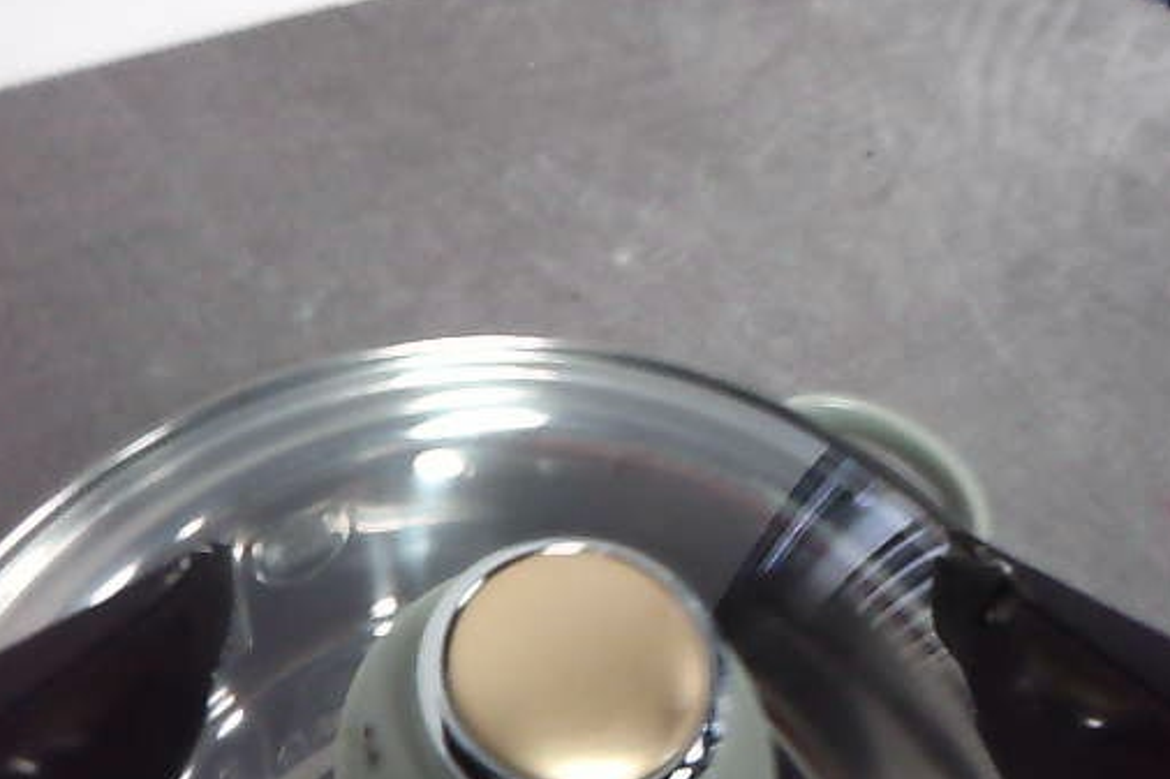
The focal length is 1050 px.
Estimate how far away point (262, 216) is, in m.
0.506
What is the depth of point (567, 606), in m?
0.160
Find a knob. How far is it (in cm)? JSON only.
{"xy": [576, 692], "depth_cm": 14.9}
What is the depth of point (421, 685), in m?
0.150
